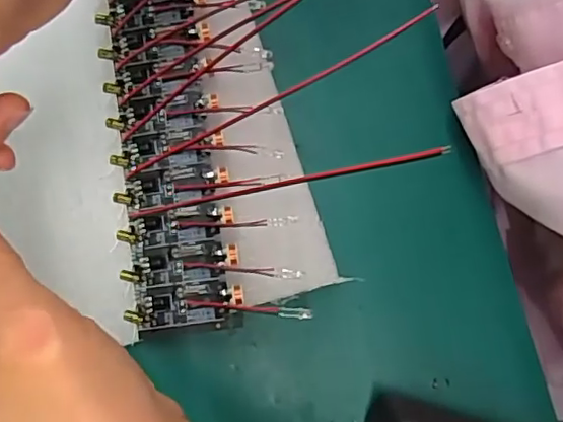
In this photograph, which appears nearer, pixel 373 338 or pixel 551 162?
pixel 551 162

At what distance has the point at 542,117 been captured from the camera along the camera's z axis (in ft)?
0.708

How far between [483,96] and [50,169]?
0.565ft

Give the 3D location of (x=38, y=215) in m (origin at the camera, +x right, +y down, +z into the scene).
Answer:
(-0.101, 0.002, 0.230)

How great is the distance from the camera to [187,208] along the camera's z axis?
231 millimetres

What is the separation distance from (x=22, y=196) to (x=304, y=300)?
0.403 feet

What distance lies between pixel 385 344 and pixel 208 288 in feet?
0.247

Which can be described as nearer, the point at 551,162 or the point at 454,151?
the point at 551,162

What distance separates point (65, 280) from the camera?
22.6 cm

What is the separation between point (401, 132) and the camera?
256 millimetres

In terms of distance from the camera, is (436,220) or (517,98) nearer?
(517,98)

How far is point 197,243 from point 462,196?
0.110 m

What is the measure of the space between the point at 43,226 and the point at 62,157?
0.030 meters

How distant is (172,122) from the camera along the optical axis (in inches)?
9.36

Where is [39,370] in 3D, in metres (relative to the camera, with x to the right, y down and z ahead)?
(-0.057, 0.038, 0.132)

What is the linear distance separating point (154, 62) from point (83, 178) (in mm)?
57

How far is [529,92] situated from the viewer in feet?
0.716

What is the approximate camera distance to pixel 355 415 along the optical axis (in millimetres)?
239

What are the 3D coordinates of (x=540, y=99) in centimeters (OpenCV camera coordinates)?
(8.9, -3.9, 21.6)

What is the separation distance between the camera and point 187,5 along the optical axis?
0.246m

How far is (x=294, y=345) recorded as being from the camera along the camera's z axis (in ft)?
0.781
